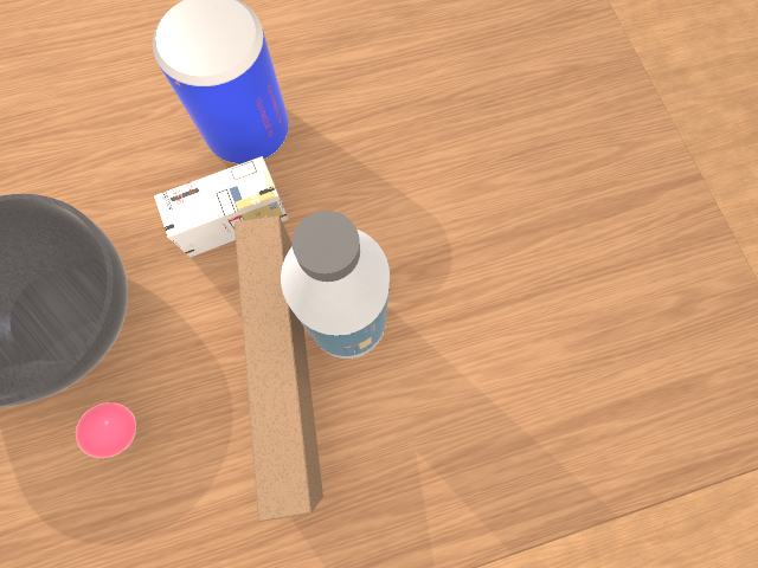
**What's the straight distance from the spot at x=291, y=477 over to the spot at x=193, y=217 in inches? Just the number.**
7.7

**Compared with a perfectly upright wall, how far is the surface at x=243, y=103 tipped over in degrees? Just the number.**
0

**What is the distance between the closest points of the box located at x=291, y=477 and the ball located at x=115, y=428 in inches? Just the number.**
3.7

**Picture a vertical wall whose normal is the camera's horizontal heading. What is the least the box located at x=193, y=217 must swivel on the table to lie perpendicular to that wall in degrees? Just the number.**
66

